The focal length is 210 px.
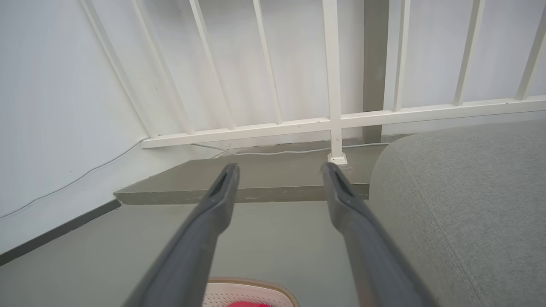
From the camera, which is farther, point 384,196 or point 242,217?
point 242,217

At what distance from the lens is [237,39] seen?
0.874 meters

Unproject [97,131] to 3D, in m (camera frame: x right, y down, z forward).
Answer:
(-0.713, -0.087, 0.828)

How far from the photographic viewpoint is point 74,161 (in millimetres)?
815

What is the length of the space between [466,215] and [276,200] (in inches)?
23.32

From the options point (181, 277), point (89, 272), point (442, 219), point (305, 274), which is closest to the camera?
point (181, 277)

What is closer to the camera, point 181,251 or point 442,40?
point 181,251

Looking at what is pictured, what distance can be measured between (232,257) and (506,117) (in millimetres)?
1046

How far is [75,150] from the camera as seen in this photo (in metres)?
0.806

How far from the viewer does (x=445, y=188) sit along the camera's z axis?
0.941 ft

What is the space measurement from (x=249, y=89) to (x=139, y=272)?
2.655 feet

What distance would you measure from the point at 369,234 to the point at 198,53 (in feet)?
3.426

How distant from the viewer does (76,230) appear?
0.875 meters

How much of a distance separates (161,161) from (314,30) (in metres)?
0.903

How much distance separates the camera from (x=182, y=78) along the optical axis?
0.956 metres

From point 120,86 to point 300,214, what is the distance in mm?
859

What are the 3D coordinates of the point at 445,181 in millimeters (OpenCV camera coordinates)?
(247, 40, 295)

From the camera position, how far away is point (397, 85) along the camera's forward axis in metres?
0.654

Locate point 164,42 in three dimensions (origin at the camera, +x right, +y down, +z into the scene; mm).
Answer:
(-462, -466, 866)

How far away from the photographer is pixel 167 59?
2.950 ft

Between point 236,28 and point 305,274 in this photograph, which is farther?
point 236,28

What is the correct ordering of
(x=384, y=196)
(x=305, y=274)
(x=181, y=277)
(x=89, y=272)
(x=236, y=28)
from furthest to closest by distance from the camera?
(x=236, y=28) > (x=89, y=272) > (x=305, y=274) > (x=384, y=196) > (x=181, y=277)

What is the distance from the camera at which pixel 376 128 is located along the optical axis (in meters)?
0.893
